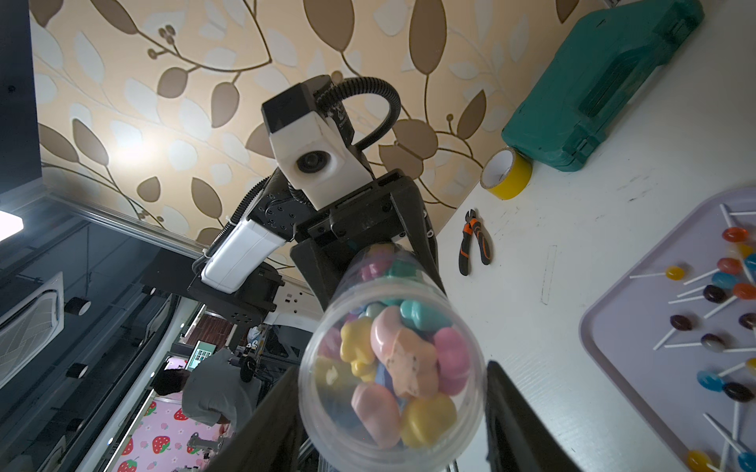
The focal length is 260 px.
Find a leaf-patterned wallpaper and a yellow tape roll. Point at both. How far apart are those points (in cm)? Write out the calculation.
Leaf-patterned wallpaper: at (156, 77), depth ≈ 57.2 cm
Yellow tape roll: at (505, 176), depth ≈ 50.8 cm
Difference across the image ≈ 75.7 cm
Depth difference = 57.2 - 50.8 = 6.4 cm
Distance = sqrt(difference across the image^2 + depth difference^2) = sqrt(75.7^2 + 6.4^2) = 76.0 cm
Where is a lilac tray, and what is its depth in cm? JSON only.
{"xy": [626, 321], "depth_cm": 30.1}
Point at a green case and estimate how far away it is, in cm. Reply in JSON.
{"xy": [626, 40], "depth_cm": 38.2}
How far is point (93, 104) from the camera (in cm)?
59.4
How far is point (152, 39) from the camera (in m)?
0.54
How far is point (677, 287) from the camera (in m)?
0.27
